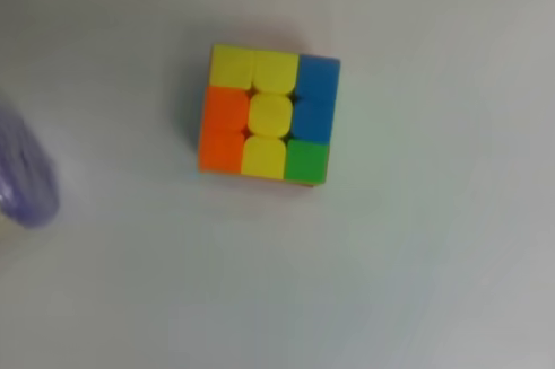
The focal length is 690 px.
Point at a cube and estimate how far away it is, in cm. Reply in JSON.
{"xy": [269, 113], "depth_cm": 30.0}
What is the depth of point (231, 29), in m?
0.347
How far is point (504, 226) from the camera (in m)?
0.365
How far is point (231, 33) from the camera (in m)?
0.347
